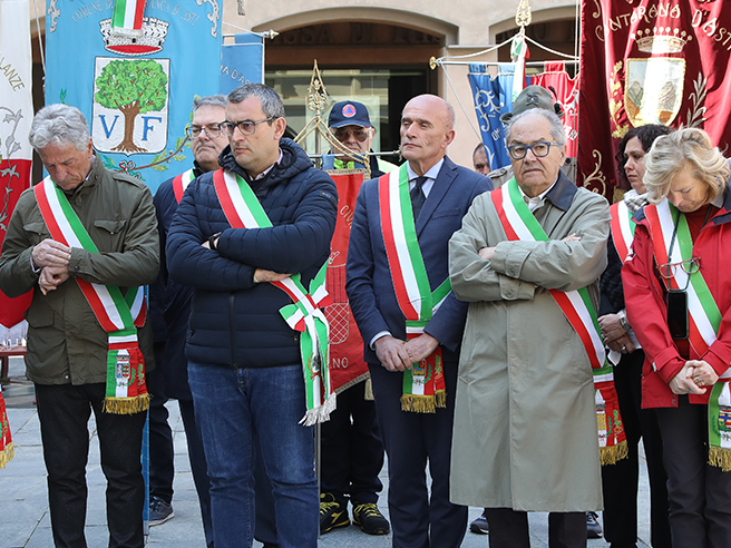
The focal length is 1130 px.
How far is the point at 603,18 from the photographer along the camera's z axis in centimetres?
595

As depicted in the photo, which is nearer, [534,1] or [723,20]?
[723,20]

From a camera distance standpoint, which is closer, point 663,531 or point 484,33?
point 663,531

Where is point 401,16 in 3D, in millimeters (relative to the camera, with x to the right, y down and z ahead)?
(400, -2862, 12573)

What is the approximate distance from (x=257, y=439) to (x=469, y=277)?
1.10 metres

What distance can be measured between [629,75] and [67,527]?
3572 millimetres

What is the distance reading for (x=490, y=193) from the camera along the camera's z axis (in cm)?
422

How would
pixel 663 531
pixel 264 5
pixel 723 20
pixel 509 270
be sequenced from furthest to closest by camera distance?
pixel 264 5 → pixel 723 20 → pixel 663 531 → pixel 509 270

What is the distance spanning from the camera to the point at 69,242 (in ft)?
14.6

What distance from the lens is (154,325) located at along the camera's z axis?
5.28 metres

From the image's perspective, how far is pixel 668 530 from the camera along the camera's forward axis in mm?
4762

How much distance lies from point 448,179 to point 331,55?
977 centimetres

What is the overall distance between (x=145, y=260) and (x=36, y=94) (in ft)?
32.6

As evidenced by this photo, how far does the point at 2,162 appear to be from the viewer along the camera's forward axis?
20.6ft

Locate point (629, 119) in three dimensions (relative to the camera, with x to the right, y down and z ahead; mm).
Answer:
(1354, -792, 5837)

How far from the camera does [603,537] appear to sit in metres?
5.33

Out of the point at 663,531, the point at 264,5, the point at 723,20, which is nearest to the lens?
the point at 663,531

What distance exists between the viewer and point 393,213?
14.6 ft

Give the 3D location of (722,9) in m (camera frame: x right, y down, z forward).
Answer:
(1.86, -1.38, 5.93)

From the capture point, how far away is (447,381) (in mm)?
4356

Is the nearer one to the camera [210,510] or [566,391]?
[566,391]

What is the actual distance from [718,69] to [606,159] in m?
0.74

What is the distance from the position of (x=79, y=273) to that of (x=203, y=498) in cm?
123
